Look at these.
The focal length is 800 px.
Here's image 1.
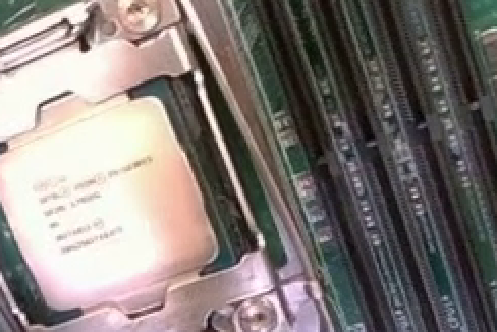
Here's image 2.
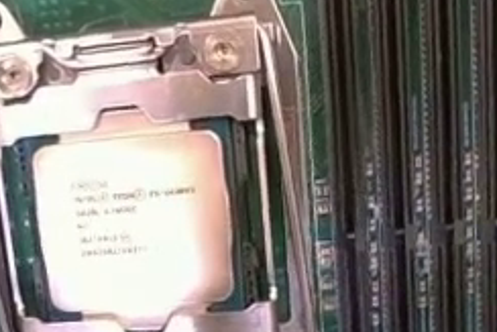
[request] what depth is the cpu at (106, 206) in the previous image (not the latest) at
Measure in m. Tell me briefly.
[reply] Approximately 0.174 metres.
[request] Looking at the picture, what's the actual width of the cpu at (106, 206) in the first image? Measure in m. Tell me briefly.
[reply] My estimate is 0.043 metres.
